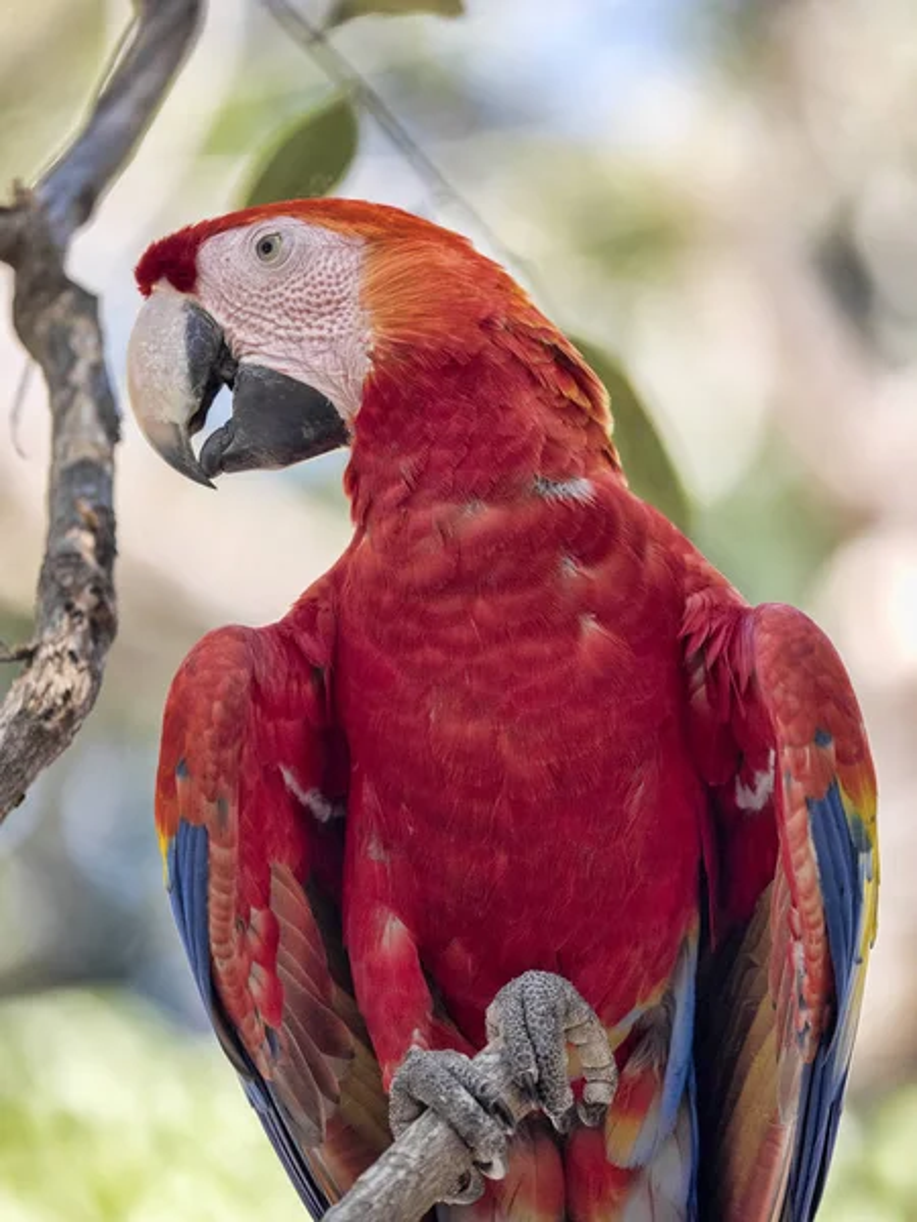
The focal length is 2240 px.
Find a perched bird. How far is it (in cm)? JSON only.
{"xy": [496, 754], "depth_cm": 73.2}
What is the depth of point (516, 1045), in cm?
71.8
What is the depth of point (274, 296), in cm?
79.0
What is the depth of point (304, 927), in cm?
77.9
